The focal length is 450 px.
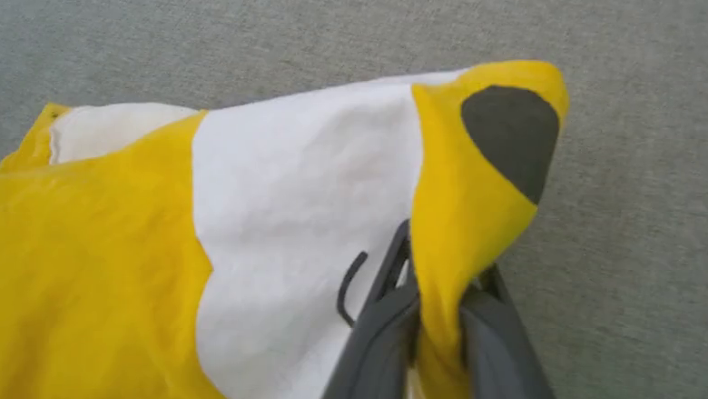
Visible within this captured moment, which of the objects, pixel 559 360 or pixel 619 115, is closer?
pixel 559 360

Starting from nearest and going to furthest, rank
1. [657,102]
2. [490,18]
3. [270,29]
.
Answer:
[657,102] → [490,18] → [270,29]

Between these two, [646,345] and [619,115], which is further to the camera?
[619,115]

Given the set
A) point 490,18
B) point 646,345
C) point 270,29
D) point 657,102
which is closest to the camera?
point 646,345

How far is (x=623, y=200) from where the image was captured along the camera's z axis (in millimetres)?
147

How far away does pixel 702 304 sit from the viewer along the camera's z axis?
128mm

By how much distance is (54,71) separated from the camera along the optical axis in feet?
0.819

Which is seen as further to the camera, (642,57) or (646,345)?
(642,57)

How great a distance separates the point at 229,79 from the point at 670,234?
194 millimetres

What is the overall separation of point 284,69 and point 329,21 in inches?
1.33

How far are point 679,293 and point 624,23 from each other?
11.9cm

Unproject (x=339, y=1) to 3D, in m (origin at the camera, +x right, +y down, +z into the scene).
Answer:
(-0.007, -0.098, 0.222)

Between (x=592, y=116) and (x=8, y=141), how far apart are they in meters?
0.265

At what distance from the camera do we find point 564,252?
0.480ft

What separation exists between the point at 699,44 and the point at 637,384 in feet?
0.463

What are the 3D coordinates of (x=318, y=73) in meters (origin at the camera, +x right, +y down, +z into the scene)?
(-0.016, -0.057, 0.205)

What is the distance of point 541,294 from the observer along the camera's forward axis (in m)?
0.143

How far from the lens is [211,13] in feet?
0.788

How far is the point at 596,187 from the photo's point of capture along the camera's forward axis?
0.151 m

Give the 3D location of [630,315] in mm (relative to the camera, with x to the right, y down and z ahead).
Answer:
(89, 38, 133)

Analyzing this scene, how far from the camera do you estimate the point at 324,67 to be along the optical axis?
0.205 meters

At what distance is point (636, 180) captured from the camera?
14.8cm

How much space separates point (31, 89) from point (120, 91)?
5.3 cm
